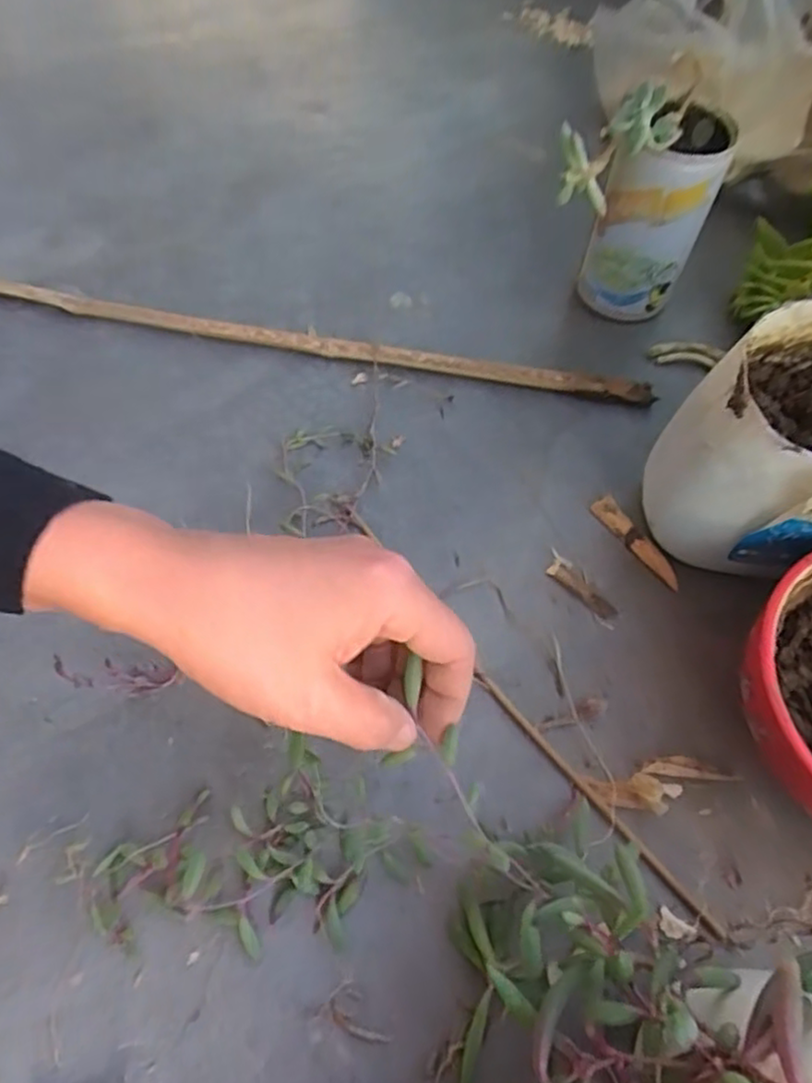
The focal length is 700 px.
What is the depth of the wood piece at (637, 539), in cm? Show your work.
Edges: (597, 500), (678, 590)
Actual size ≈ 7.0 cm
Size in pixels = √((678 - 597)² + (590 - 500)²) = 121 px
Distance from the camera = focal length · actual size / size in pixels = 700 · 7.0 / 121 = 40.5 cm
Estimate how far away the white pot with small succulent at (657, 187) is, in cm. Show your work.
Edges: (644, 83), (642, 321)
Actual size ≈ 15.3 cm
Size in pixels = √((644 - 642)² + (321 - 83)²) = 238 px
Distance from the camera = focal length · actual size / size in pixels = 700 · 15.3 / 238 = 45.0 cm
